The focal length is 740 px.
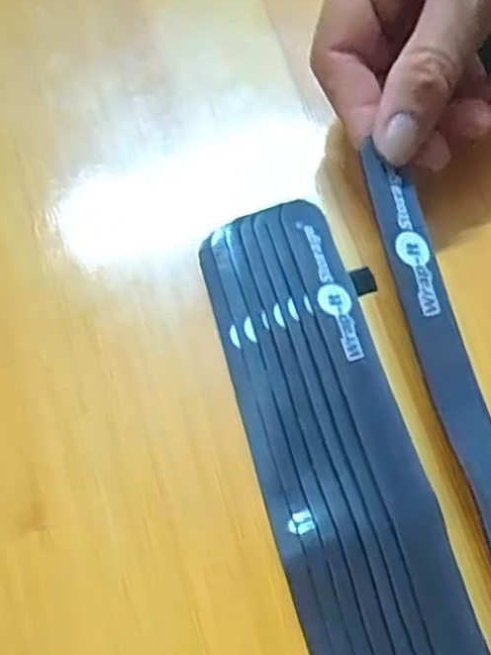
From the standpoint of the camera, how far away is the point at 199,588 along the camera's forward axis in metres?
0.241

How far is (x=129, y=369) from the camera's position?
28.5cm

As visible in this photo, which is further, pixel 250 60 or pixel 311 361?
pixel 250 60

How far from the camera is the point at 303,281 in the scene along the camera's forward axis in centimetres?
27.3

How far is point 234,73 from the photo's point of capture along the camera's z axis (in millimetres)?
363

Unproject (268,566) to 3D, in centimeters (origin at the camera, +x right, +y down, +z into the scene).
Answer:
(0.8, 8.1, 24.2)

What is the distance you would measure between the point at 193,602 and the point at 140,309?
11.4 centimetres

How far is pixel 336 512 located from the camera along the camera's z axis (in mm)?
245

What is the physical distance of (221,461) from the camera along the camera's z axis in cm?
26.0

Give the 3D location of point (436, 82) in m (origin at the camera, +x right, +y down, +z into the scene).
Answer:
(0.063, -0.079, 0.251)

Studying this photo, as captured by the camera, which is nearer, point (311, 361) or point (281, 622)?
point (281, 622)

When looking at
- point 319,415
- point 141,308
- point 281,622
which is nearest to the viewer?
point 281,622

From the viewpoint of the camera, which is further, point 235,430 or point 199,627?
point 235,430

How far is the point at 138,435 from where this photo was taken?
27.2 cm

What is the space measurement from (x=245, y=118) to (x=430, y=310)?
0.556ft

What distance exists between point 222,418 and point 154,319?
0.163 ft

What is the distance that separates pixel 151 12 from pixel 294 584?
257 mm

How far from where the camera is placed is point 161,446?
26.8 centimetres

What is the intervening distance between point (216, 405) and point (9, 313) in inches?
3.79

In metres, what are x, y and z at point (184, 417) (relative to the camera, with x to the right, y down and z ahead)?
(-0.022, 0.034, 0.272)

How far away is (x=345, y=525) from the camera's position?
0.242 m

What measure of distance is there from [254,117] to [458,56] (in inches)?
5.48

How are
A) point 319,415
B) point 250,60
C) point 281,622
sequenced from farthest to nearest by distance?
point 250,60 > point 319,415 > point 281,622
